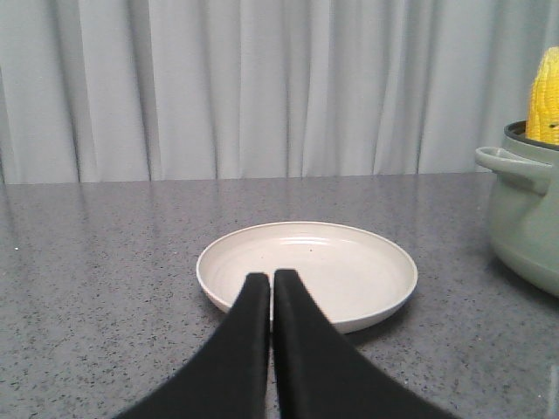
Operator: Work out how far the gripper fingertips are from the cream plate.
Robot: 0.317 m
